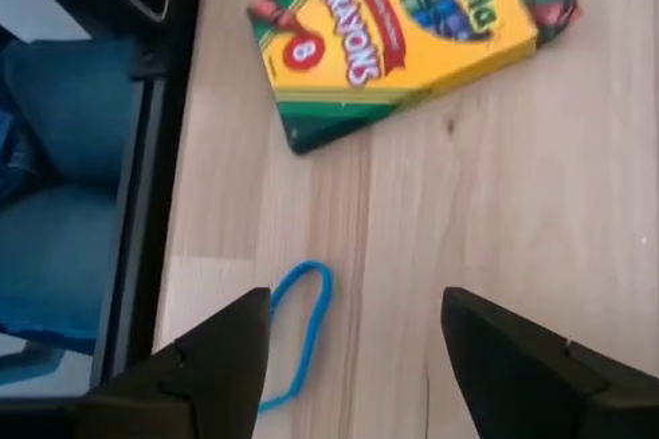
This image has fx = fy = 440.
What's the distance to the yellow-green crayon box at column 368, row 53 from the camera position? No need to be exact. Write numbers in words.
seventeen centimetres
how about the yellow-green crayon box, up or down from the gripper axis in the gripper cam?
up
